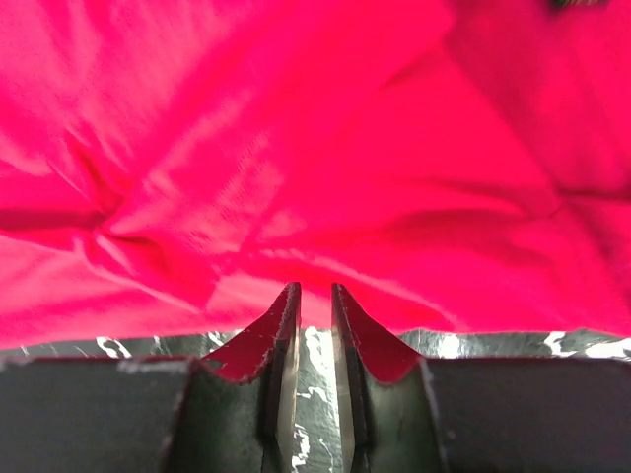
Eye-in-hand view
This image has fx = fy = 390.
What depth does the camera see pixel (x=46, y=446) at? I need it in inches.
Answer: Somewhere near 1.2 in.
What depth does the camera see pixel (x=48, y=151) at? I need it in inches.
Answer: Somewhere near 7.5 in.
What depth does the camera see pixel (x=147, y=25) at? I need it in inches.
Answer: Somewhere near 5.9 in.
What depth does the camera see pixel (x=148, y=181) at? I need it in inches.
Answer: Somewhere near 7.4 in.
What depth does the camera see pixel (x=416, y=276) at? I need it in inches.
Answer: Somewhere near 6.9 in.
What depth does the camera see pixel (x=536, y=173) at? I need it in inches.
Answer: Somewhere near 5.6 in.
